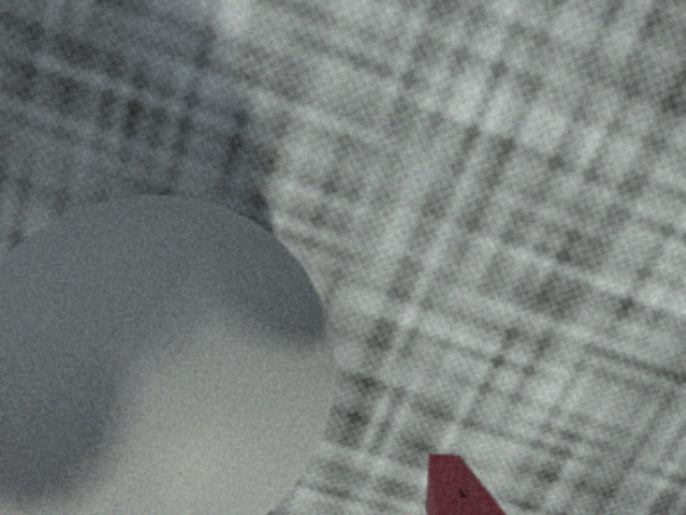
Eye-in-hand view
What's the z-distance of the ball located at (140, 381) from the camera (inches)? Roughly 3.3 inches from the viewpoint.
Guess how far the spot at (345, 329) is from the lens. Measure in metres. Maybe 0.145 metres.
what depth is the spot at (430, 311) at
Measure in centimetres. 14.2 centimetres.
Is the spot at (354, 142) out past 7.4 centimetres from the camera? Yes
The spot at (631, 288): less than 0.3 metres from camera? Yes
